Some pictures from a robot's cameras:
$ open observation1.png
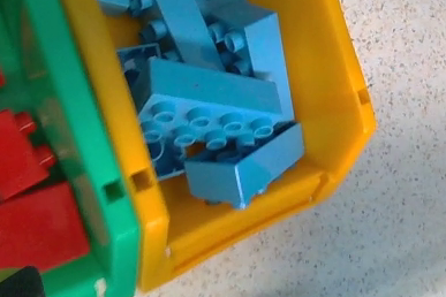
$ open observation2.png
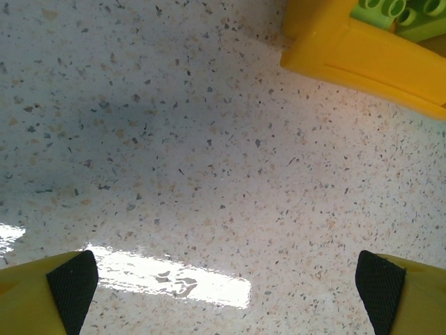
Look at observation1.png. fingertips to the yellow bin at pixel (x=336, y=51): 3.5 cm to the right, 1.0 cm up, 13.6 cm forward
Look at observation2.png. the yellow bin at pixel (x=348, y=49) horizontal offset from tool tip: 5.3 cm to the right
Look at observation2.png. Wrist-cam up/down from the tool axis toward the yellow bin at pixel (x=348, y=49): up
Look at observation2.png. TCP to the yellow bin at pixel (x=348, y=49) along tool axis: 6.2 cm
